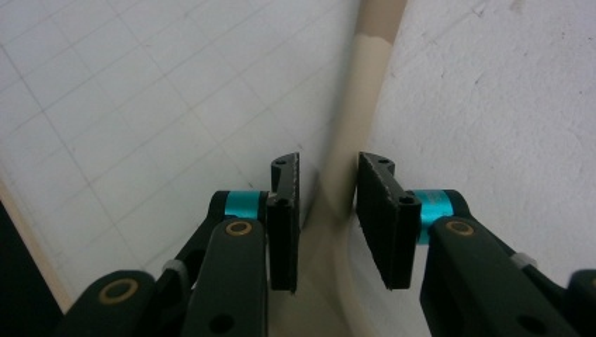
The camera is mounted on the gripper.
[request] How far apart are the stick located at column 356, row 132 and the spot at column 406, row 16 in real space, point to point? Don't guess: give None if it isn't shown.
[reply] ~5.8 centimeters
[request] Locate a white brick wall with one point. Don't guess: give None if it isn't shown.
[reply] None
